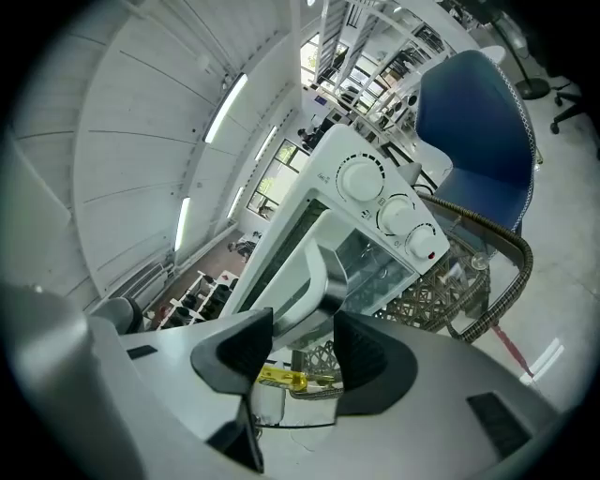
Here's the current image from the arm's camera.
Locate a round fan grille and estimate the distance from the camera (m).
I can't find the round fan grille in this picture.
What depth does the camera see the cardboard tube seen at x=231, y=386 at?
I'd need a view that shows the cardboard tube, and this one doesn't.
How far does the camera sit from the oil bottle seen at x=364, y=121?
I'd need a view that shows the oil bottle, and this one doesn't.
